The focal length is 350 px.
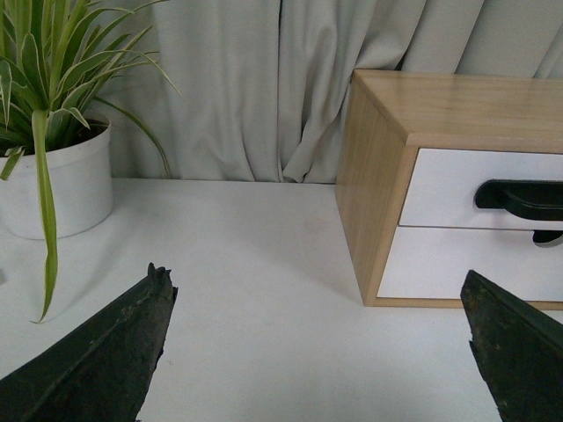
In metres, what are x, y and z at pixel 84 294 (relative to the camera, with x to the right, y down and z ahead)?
(-0.226, 0.090, 0.401)

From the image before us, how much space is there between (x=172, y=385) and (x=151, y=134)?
0.421m

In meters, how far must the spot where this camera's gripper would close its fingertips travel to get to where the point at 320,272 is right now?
0.357

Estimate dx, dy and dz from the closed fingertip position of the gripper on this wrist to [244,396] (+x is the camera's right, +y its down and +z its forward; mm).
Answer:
(-44, 143, 210)

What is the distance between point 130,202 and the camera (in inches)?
22.38

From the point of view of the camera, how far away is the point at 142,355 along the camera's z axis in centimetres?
8.2

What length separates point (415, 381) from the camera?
333 millimetres

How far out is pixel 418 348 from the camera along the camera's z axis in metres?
0.363

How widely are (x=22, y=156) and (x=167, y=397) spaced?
1.006 feet

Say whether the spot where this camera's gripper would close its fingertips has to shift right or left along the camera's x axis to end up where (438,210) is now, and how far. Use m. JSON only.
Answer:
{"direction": "right", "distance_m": 0.138}

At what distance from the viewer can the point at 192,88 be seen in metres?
0.540

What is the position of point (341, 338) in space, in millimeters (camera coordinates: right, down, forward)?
(64, 129, 369)

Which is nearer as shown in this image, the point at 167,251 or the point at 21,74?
the point at 21,74

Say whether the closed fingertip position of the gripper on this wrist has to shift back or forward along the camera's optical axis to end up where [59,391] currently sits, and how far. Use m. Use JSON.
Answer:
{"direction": "back", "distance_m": 0.044}

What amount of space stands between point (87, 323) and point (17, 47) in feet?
1.475

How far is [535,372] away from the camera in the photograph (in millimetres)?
74

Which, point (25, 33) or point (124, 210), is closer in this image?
point (25, 33)

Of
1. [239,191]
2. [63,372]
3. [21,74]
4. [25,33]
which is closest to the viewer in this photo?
[63,372]

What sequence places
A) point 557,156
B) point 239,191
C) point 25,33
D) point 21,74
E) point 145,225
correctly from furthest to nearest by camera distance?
point 239,191
point 145,225
point 25,33
point 21,74
point 557,156

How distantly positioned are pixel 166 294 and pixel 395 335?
0.338m

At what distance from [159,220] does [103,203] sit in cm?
8.2

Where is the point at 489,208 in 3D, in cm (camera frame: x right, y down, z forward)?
(19.3, -0.7, 32.4)

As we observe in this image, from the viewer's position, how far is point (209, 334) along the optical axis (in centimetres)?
36.6

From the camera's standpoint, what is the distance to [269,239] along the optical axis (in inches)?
19.98

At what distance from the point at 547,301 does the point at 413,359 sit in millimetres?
196

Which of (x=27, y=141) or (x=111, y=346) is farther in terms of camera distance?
(x=27, y=141)

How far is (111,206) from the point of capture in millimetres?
538
